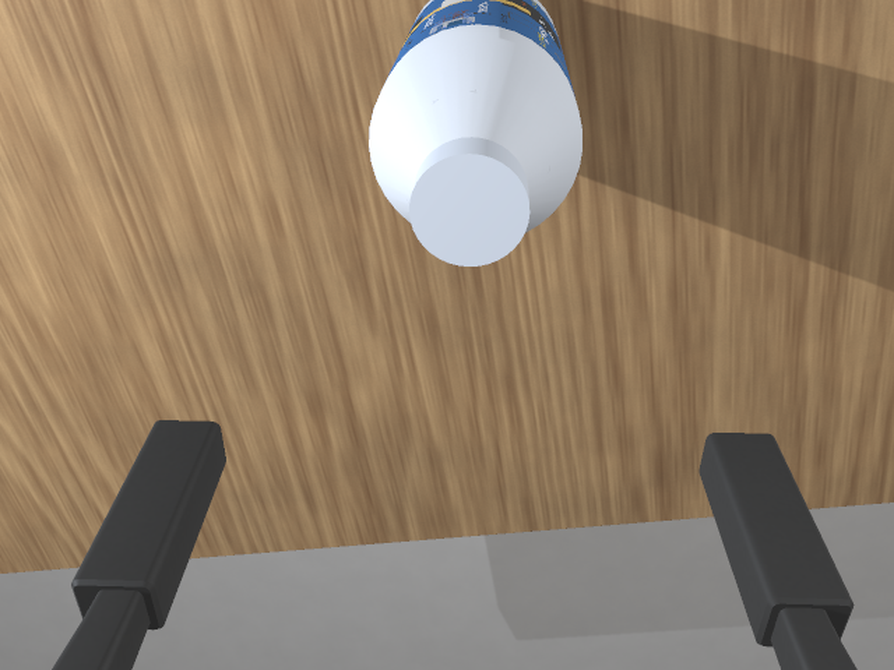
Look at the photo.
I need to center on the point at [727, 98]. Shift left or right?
right
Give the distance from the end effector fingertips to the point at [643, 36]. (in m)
0.270 m
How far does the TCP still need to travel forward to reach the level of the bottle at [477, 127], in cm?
11.6 cm
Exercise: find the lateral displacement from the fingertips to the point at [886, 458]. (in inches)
8.9 in right
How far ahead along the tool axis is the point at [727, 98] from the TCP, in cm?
25.9 cm
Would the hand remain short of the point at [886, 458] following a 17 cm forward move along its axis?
yes
